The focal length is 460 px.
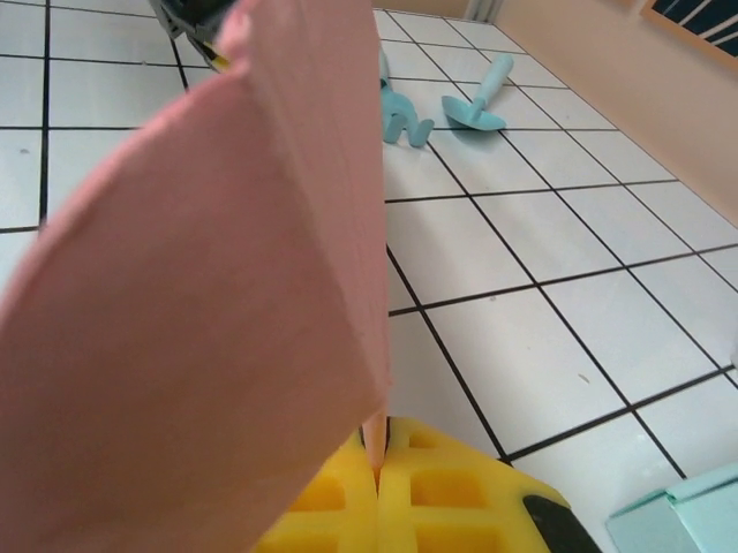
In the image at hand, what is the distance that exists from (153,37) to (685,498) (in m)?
0.53

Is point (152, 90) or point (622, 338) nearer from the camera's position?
point (622, 338)

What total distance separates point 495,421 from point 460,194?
20.2 cm

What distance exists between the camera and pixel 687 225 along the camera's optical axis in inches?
17.55

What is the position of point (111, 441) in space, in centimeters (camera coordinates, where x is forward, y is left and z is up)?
(4.2, 2.4, -1.5)

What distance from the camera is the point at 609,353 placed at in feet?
0.99

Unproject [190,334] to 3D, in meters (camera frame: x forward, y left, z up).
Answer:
(0.043, 0.017, -0.005)

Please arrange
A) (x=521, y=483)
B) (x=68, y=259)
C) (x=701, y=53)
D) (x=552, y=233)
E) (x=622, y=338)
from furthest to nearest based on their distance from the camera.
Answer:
1. (x=701, y=53)
2. (x=552, y=233)
3. (x=622, y=338)
4. (x=521, y=483)
5. (x=68, y=259)

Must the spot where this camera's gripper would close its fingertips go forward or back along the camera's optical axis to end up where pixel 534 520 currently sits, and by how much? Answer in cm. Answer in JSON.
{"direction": "back", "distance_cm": 3.6}

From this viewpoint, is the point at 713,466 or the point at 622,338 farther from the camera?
the point at 622,338

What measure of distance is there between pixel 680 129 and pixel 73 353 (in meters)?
0.66

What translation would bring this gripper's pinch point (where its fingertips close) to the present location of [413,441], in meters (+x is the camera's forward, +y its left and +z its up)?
(-0.012, -0.006, 0.006)

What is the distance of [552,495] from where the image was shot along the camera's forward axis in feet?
0.21

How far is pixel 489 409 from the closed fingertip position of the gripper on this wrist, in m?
0.17

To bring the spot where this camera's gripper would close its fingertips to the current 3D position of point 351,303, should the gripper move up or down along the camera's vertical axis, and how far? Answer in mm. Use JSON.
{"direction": "up", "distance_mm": 32}

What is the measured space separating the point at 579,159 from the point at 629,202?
0.07 metres

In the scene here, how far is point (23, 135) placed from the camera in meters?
0.30

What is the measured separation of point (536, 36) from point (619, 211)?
0.42 meters

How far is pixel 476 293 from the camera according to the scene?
1.011ft

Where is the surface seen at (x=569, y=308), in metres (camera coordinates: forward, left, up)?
(0.321, -0.142, -0.019)

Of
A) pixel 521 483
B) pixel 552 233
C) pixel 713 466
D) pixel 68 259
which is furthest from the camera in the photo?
pixel 552 233

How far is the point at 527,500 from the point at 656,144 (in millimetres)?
627

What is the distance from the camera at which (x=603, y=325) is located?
318mm

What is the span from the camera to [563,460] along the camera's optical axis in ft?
0.79

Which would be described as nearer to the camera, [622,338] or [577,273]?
[622,338]

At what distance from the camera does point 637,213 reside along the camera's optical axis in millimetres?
436

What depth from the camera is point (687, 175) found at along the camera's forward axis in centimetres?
52.4
